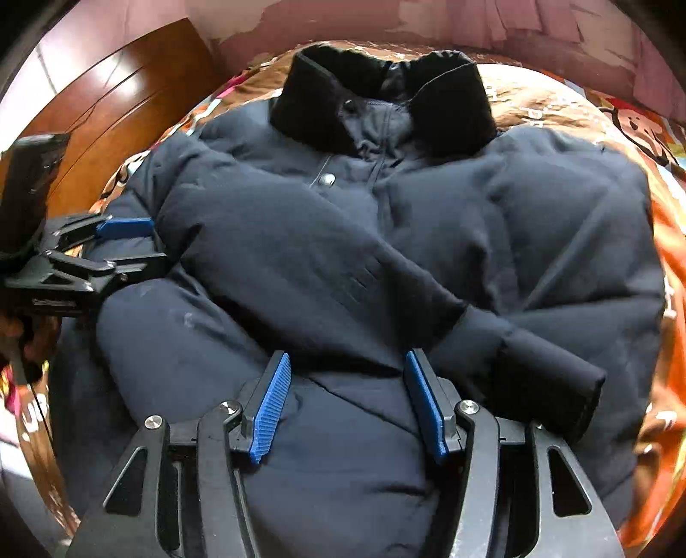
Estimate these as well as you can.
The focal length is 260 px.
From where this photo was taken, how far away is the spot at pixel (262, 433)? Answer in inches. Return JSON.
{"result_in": 2.8}
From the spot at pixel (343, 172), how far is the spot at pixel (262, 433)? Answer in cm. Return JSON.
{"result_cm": 21.8}
